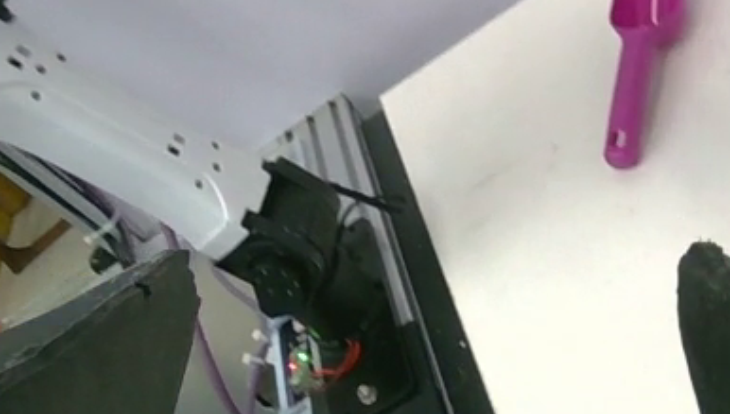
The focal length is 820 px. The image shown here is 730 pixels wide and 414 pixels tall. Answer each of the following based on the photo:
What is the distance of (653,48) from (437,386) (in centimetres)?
30.7

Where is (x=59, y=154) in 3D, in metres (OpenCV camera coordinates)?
(-0.185, -0.033, 0.518)

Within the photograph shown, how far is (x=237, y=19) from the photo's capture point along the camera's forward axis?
0.82 m

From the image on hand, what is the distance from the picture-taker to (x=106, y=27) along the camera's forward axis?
2.659ft

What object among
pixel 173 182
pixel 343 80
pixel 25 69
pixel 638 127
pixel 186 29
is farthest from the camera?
pixel 343 80

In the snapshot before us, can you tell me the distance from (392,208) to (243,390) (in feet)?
0.64

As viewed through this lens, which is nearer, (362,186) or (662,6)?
(662,6)

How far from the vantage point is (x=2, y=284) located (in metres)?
2.79

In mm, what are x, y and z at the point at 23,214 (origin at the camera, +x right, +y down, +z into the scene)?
(-1150, 21, 2891)

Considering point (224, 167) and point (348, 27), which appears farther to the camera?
point (348, 27)

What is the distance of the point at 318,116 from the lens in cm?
89.6

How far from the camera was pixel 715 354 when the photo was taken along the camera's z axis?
12.6 centimetres

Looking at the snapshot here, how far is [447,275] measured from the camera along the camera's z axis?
0.63 meters

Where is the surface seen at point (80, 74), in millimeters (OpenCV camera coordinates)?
(-176, -83, 523)

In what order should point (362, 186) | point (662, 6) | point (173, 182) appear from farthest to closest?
point (362, 186)
point (662, 6)
point (173, 182)

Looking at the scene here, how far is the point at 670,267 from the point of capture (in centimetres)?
51.2

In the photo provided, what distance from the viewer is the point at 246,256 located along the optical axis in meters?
0.57

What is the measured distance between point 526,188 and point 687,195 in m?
0.13

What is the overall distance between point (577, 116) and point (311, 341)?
0.28m

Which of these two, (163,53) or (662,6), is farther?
(163,53)

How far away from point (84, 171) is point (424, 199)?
28.6 cm

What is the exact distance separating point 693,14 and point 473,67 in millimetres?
217

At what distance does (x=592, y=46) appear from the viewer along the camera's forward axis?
27.34 inches
